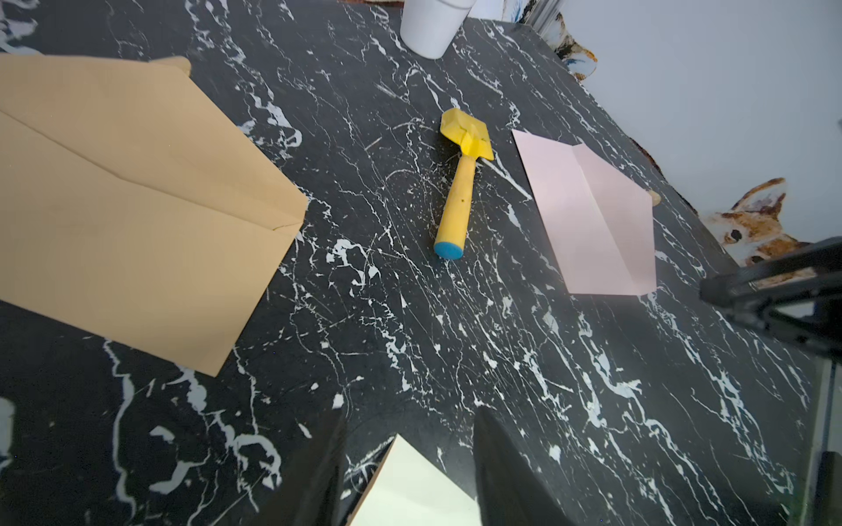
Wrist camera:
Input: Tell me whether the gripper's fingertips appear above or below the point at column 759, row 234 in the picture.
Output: below
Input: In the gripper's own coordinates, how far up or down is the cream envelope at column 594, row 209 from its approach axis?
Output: 32 millimetres down
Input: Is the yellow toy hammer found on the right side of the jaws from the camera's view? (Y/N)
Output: Y
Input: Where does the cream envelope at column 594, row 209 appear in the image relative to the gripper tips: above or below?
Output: above
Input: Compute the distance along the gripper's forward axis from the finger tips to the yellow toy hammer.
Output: 264 millimetres
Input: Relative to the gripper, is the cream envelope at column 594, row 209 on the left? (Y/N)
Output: N
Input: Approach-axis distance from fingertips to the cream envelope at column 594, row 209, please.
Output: 300 millimetres
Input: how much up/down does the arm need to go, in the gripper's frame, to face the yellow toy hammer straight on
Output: 59 millimetres up
